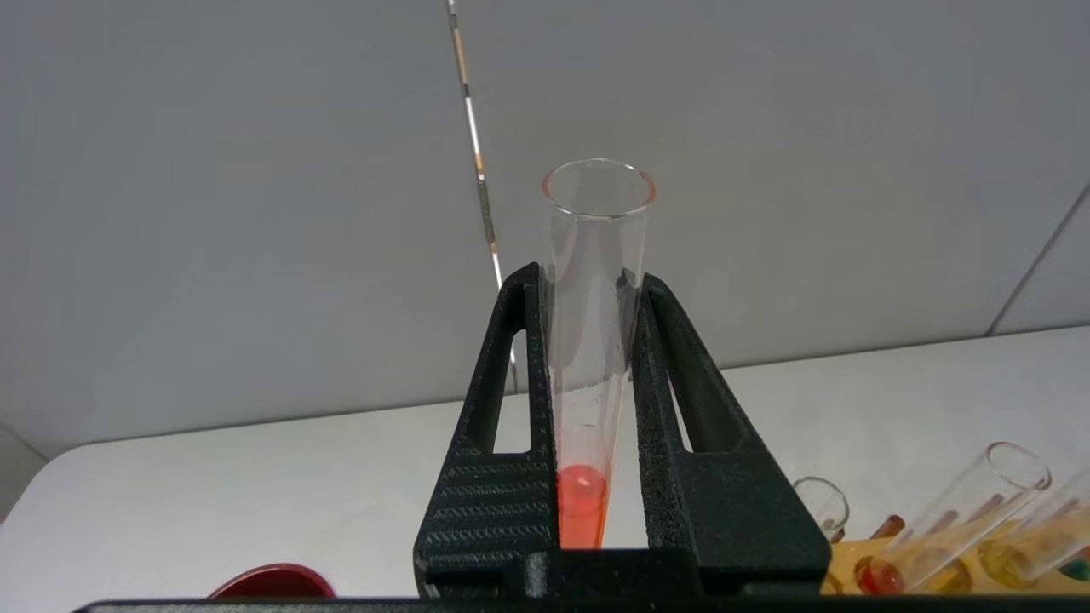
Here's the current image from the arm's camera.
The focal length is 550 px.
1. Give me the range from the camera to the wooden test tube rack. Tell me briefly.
The depth is 26.1 centimetres.
